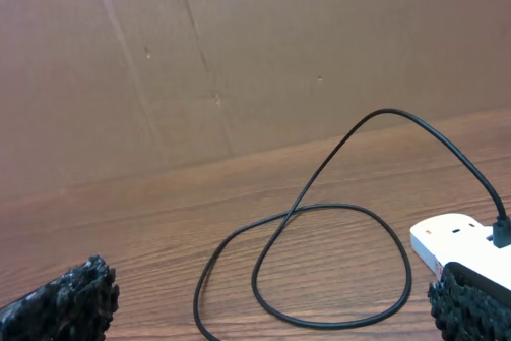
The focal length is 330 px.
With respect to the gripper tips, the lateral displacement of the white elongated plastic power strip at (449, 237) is 16 centimeters to the right.
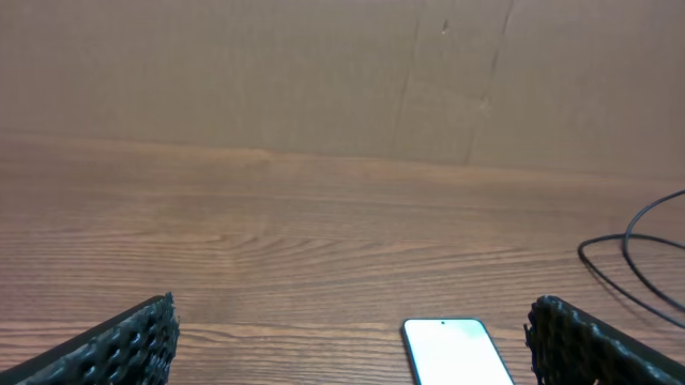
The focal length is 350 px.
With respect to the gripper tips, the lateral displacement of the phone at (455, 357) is 9 centimeters to the right.
